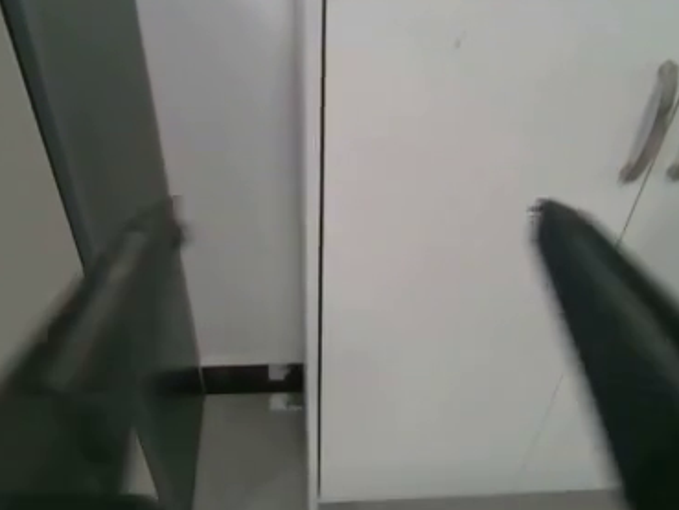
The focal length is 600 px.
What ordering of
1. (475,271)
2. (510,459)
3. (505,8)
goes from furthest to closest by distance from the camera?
(510,459) > (475,271) > (505,8)

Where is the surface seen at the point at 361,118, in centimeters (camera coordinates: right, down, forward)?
(1.3, -8.5, 37.4)

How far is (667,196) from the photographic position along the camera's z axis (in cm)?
43.9

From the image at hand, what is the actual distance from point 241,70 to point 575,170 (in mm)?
346

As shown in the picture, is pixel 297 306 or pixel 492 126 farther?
pixel 297 306

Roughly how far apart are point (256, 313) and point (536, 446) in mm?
382

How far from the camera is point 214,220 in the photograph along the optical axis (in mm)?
723

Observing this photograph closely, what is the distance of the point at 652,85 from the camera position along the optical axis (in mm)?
377

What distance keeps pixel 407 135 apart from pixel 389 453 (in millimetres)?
388

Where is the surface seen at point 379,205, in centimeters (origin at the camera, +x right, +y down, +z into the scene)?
(2.8, -3.5, 42.2)

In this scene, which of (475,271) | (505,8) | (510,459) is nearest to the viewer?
(505,8)

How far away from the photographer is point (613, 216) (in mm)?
448

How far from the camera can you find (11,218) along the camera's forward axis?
39.7cm

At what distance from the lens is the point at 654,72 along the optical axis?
372mm

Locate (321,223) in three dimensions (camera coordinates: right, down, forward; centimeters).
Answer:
(-1.4, -2.3, 43.7)

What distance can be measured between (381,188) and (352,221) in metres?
0.034

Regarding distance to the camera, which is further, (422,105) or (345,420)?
(345,420)

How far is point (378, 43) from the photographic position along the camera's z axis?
0.343 metres

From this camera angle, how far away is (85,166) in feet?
1.321

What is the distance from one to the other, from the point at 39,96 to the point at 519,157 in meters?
0.304

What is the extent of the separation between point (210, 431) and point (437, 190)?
494 mm

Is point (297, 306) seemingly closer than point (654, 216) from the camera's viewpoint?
No

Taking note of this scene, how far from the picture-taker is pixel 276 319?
2.707ft
